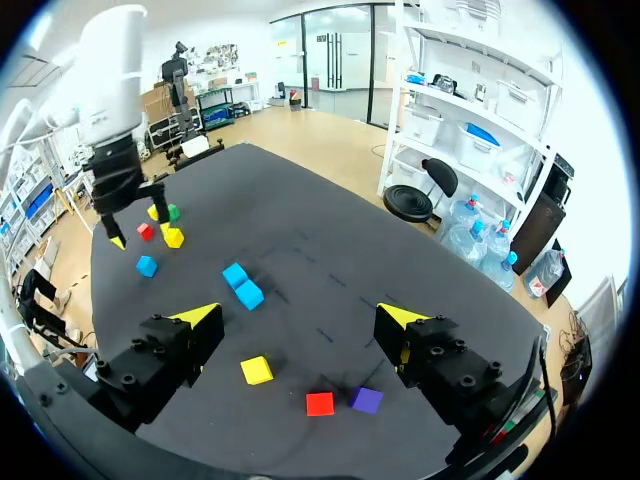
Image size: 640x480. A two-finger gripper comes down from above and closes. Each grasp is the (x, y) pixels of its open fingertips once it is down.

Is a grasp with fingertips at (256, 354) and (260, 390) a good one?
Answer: Yes

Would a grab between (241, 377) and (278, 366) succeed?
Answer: Yes

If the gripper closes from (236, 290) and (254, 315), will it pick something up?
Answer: Yes

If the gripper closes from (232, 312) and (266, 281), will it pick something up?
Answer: Yes

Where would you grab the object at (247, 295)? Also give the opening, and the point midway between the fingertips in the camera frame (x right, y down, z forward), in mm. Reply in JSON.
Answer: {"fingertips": [[234, 298], [269, 299]], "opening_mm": 57, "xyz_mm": [-85, 103, 309]}

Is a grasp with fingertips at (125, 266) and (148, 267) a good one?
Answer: No

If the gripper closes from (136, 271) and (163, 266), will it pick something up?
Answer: Yes

